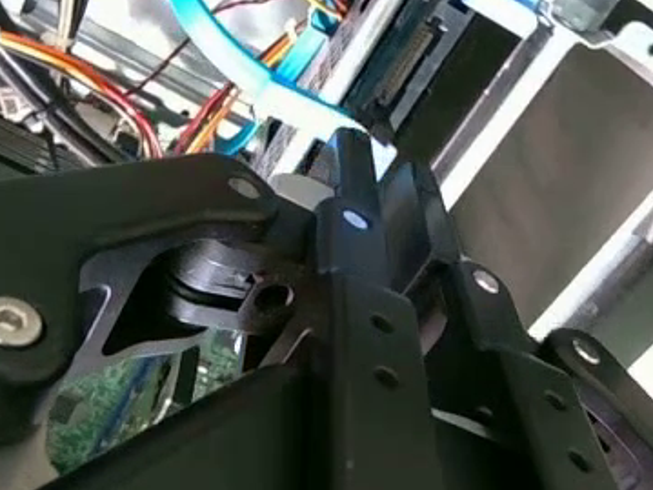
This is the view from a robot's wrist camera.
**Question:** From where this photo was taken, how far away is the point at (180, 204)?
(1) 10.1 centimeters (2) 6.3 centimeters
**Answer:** 1

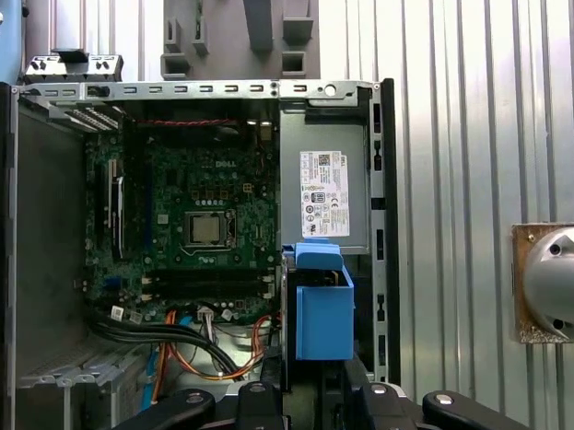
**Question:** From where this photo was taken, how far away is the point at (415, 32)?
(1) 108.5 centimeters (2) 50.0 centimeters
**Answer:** 2

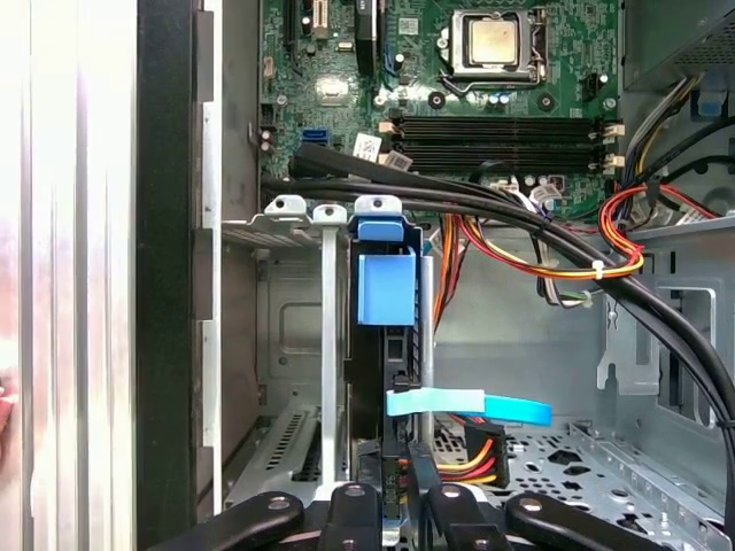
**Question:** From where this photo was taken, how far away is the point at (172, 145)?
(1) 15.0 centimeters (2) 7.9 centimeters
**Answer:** 1

